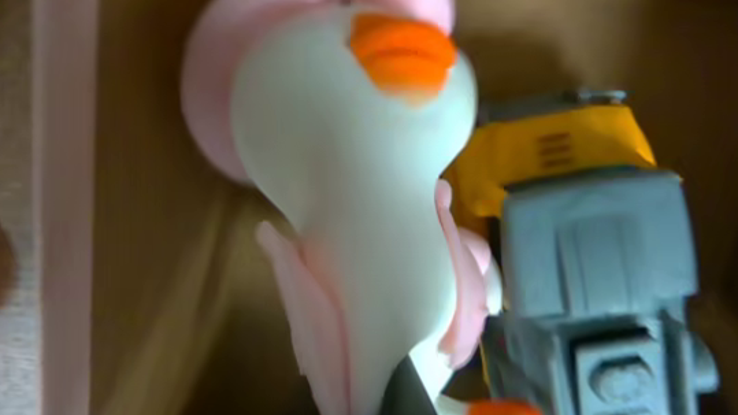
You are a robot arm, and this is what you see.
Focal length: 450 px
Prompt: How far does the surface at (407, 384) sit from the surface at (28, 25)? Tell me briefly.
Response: approx 200 mm

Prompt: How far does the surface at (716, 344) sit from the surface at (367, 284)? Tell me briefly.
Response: approx 167 mm

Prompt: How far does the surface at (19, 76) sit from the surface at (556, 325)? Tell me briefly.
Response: approx 214 mm

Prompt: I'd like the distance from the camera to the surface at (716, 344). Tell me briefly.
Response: About 176 mm.

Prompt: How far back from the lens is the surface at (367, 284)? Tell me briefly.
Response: About 82 mm from the camera.

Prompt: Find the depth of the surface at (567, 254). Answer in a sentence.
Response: It's roughly 101 mm from the lens.

